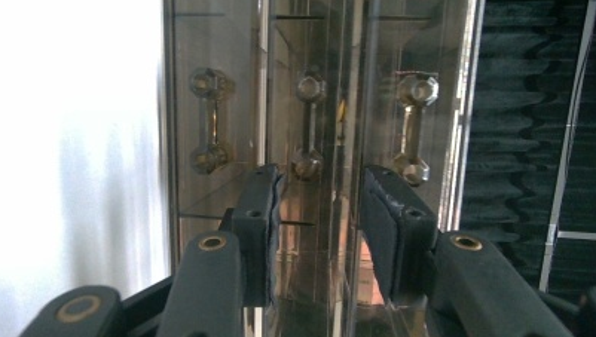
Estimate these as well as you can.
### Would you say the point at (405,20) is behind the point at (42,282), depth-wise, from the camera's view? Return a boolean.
True

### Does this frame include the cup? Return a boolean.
False

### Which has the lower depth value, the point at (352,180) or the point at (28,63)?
The point at (28,63).

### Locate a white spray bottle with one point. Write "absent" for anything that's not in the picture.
absent

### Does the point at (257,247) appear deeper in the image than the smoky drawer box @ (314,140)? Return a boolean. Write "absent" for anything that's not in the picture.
False

